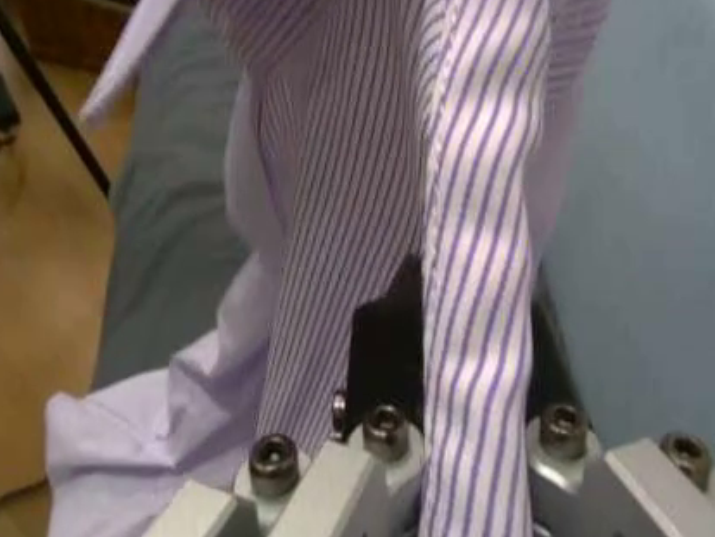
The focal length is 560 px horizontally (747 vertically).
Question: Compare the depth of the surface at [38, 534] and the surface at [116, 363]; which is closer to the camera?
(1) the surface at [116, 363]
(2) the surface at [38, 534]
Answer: (1)

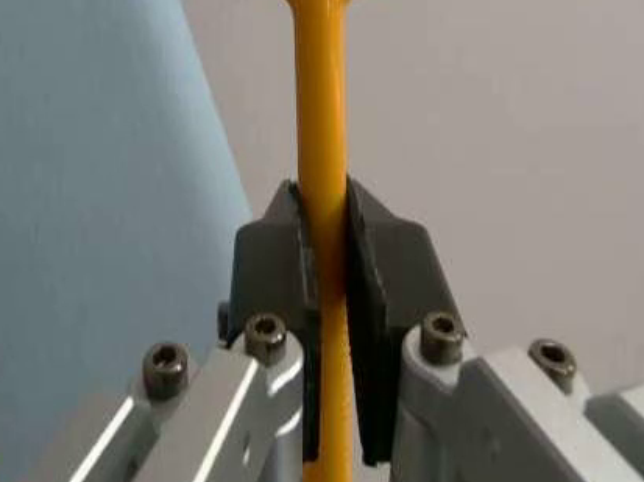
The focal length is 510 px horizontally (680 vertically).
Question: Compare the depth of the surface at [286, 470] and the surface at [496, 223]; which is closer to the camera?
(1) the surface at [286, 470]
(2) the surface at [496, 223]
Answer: (1)

